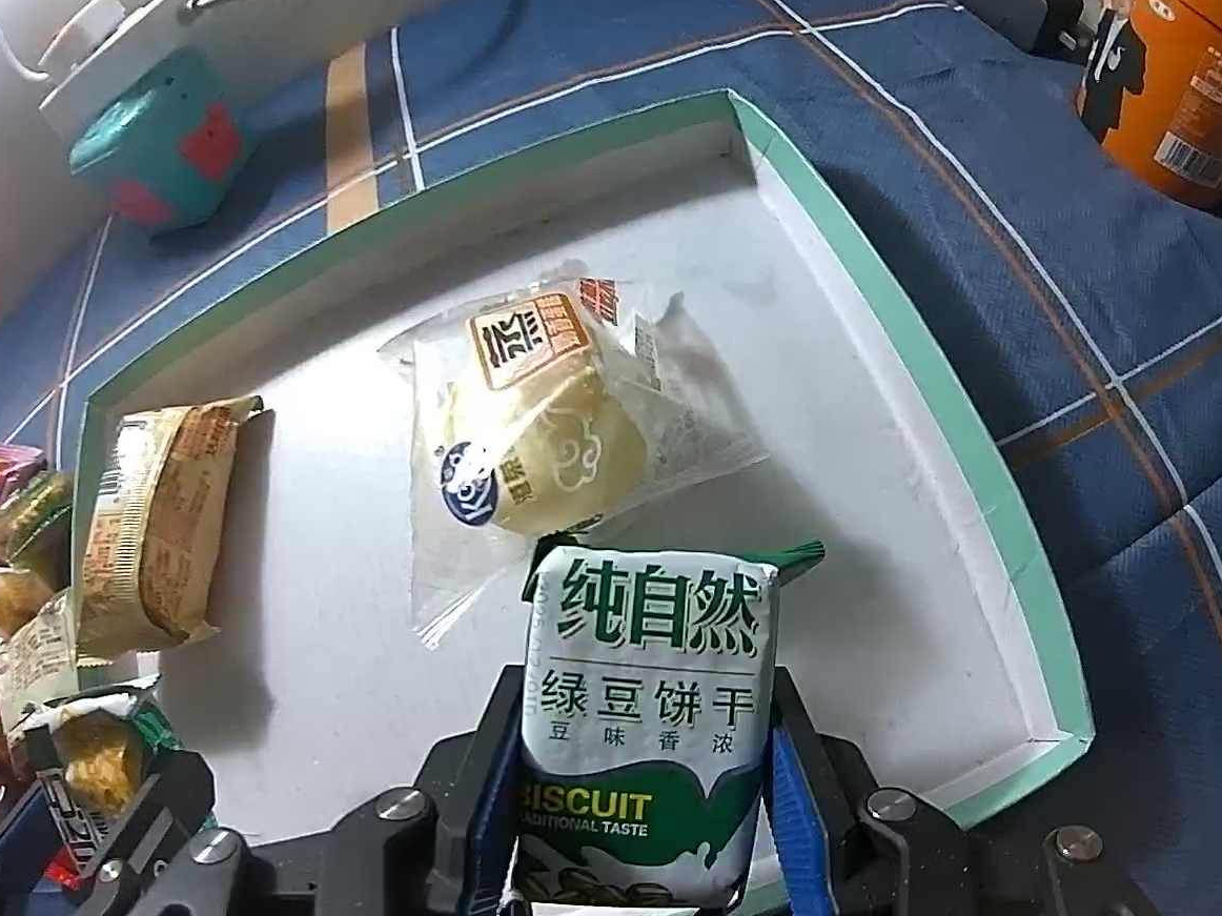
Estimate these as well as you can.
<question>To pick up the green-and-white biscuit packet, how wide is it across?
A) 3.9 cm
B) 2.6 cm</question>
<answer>A</answer>
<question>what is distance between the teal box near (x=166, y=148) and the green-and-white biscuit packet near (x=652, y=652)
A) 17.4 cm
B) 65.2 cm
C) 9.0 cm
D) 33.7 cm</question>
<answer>D</answer>
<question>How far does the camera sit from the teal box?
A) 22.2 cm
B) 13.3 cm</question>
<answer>A</answer>
